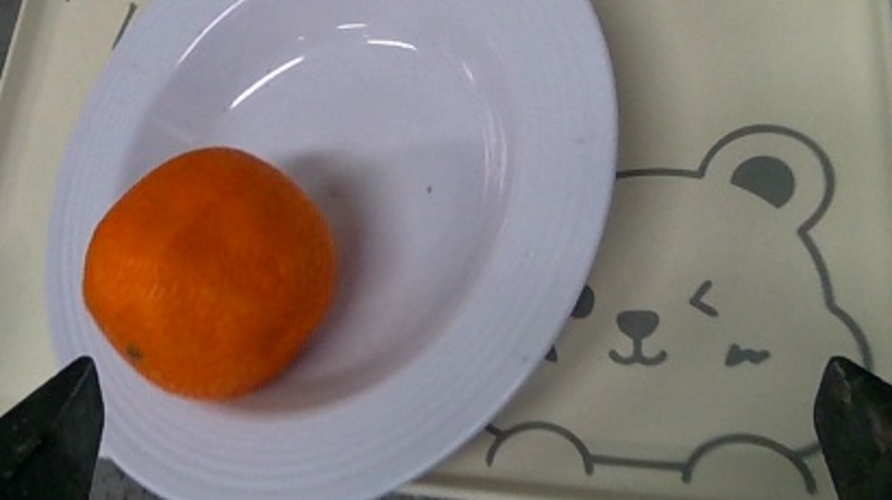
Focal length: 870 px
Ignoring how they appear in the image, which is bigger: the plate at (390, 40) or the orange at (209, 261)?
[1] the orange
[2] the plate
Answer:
[2]
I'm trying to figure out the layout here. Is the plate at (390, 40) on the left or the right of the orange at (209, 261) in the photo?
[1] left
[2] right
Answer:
[2]
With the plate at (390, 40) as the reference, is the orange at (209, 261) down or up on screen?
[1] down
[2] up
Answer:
[1]
